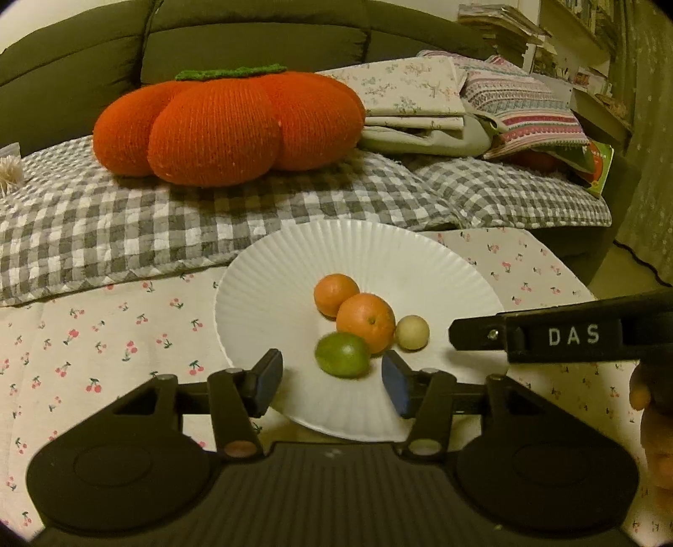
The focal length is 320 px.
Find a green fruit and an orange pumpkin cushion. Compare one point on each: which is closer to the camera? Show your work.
Green fruit: at (342, 354), depth: about 18.7 cm
Orange pumpkin cushion: at (221, 131), depth: about 23.8 cm
Compare the depths: 18.7 < 23.8
Closer to the camera: green fruit
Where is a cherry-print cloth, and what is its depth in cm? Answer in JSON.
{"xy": [73, 352], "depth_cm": 18.7}
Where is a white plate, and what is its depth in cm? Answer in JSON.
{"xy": [265, 306], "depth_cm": 22.2}
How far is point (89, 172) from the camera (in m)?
0.301
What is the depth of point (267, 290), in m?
0.233
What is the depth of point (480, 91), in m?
0.487
